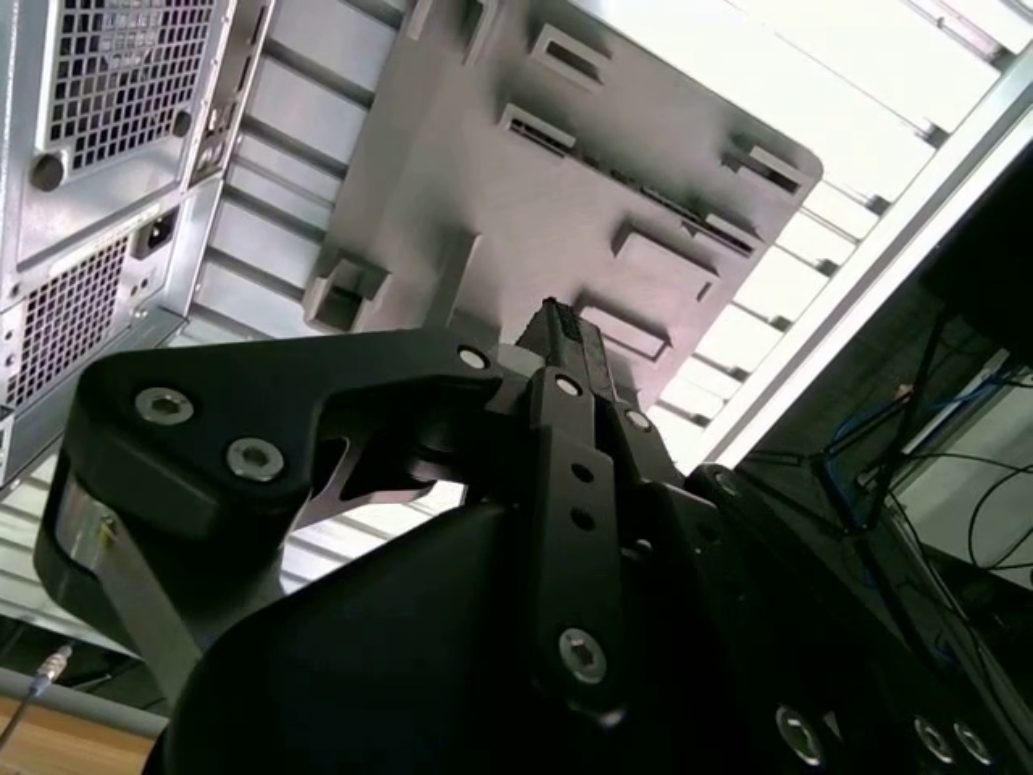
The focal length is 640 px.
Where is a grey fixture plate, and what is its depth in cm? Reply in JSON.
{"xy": [525, 129], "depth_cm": 29.4}
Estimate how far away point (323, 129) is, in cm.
32.6
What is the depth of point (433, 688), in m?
0.06
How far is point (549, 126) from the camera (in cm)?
29.2
